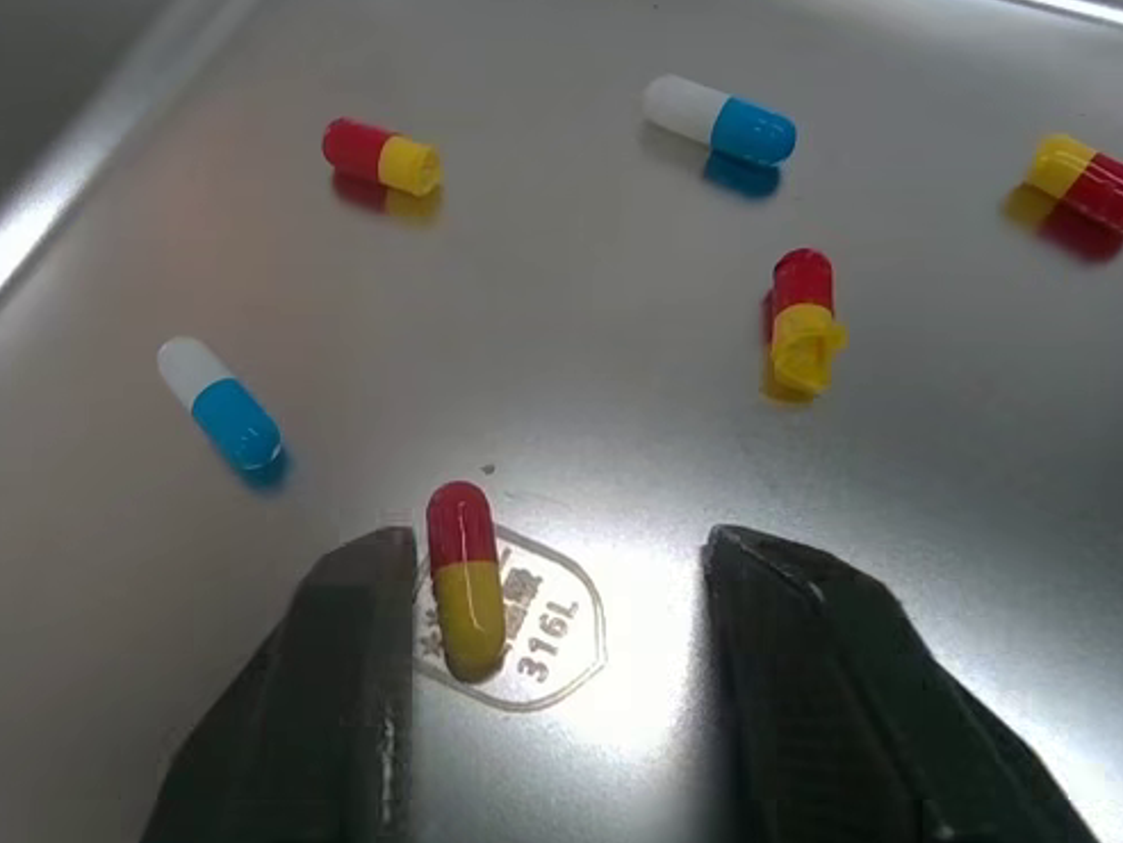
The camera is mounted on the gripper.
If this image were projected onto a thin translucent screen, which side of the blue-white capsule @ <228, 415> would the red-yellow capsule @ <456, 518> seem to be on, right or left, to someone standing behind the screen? Left.
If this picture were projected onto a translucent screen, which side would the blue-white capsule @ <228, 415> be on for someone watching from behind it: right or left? Right.
